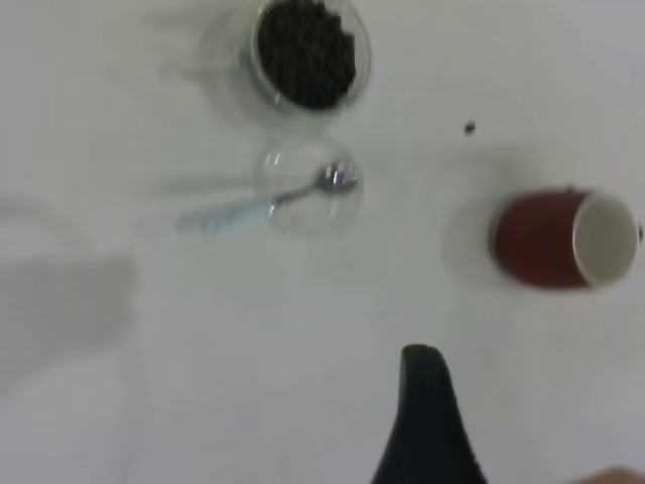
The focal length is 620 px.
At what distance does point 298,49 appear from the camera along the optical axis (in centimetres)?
40.6

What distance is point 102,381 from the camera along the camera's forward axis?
1.390 feet

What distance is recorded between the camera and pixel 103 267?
422 millimetres

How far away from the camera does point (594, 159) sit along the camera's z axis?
618mm

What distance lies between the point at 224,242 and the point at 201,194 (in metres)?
0.039

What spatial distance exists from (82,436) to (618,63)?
0.597 m

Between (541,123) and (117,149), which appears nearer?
(117,149)

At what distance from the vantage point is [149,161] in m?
0.434

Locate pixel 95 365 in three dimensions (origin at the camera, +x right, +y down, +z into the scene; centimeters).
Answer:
(-15.8, 7.9, 42.1)

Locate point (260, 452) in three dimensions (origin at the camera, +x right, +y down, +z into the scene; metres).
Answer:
(-0.053, 0.155, 0.474)

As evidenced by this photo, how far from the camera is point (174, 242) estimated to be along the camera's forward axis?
44.3 cm

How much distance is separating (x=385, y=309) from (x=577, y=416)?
0.245 metres

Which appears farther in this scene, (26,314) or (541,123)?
(541,123)

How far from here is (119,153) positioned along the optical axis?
425mm

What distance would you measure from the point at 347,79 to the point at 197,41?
0.376ft

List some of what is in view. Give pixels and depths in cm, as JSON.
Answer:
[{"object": "red cup", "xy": [538, 240], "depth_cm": 50.6}, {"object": "spoon", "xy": [232, 211], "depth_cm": 46.0}]

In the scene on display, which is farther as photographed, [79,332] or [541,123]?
[541,123]

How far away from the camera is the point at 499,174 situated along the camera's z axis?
566 millimetres
